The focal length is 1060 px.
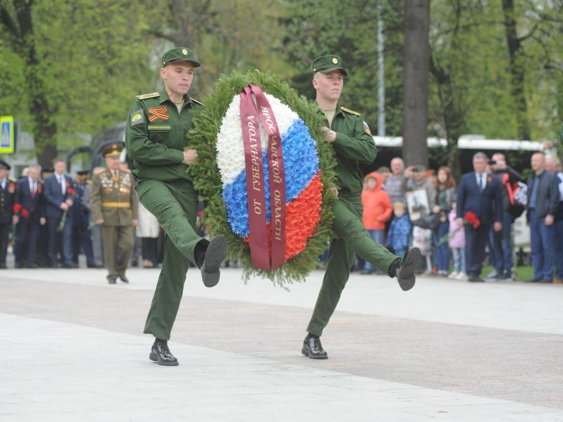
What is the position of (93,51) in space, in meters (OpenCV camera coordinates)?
(-5.59, -4.75, 31.47)

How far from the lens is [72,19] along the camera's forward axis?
101 ft

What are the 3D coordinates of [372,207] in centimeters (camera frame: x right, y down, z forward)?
(177, -7, 2046)

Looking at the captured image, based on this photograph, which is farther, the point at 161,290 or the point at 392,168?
the point at 392,168

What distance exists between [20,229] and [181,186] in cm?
1512

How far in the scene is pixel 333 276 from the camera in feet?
27.3

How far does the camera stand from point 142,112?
769 cm

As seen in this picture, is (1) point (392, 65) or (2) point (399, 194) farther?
(1) point (392, 65)

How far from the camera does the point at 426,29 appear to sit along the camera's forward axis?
2271cm

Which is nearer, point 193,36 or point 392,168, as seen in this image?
point 392,168

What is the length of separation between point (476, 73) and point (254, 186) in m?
22.9

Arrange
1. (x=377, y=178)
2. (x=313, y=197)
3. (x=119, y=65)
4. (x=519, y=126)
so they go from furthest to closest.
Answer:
(x=119, y=65), (x=519, y=126), (x=377, y=178), (x=313, y=197)

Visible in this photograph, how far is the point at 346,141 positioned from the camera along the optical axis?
793 centimetres

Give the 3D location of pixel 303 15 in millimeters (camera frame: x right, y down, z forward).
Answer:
(567, -5050, 27289)

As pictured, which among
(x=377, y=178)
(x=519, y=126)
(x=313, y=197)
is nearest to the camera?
(x=313, y=197)

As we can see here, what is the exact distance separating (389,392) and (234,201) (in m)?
1.84

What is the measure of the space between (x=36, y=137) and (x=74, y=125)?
119cm

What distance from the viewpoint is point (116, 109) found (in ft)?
107

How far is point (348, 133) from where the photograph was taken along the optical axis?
8209mm

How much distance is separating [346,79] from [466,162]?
7.02m

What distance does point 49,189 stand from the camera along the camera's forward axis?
22.3 meters

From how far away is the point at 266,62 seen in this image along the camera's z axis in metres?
38.0

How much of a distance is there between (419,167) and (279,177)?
12.9m
